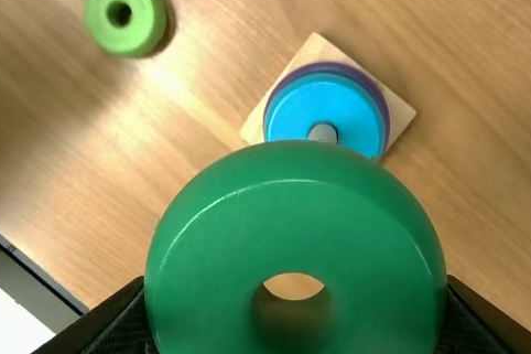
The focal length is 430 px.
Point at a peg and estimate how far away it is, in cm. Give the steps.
Pixel: (323, 131)
Edge pixels: (310, 130), (337, 134)
Size in the image = √((337 - 310)² + (134 - 130)²) = 27 px
Physical size ≈ 1.4 cm
Distance = focal length × physical size / size in the image = 430 × 1.4 / 27 = 22.3 cm
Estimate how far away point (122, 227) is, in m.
0.321
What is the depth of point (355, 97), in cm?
22.7
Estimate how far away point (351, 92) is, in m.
0.226
